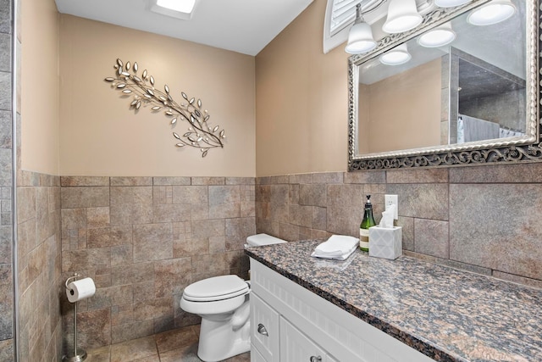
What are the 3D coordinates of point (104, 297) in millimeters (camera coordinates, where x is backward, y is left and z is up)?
(-2279, 1311, -914)

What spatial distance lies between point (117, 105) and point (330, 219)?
1.92 metres

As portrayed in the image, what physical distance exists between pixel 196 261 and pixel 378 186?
1.79 m

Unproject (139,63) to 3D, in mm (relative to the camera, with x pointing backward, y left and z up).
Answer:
(-2428, 1105, 988)

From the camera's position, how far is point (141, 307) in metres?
2.40

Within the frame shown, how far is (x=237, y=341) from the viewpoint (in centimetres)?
222

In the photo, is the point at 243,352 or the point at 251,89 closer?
the point at 243,352

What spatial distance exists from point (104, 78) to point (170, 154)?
2.54 ft

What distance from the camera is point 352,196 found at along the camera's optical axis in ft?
5.56

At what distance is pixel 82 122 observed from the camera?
2.25m

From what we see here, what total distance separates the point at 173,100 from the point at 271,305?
195 cm

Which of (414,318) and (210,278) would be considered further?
(210,278)

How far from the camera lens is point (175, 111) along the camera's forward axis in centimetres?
255

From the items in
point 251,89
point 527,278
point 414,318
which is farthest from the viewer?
point 251,89

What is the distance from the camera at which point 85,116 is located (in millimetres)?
2258

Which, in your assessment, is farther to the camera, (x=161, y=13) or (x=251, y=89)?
(x=251, y=89)

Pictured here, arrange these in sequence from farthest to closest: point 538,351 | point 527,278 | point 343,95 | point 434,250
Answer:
1. point 343,95
2. point 434,250
3. point 527,278
4. point 538,351

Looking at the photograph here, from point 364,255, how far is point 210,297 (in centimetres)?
118

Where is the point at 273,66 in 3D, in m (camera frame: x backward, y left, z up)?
(-2.60, -0.02, 1.03)

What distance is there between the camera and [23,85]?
53.4 inches

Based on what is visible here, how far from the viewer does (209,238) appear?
2.68m

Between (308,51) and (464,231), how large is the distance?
5.16 ft

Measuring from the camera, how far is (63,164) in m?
2.19
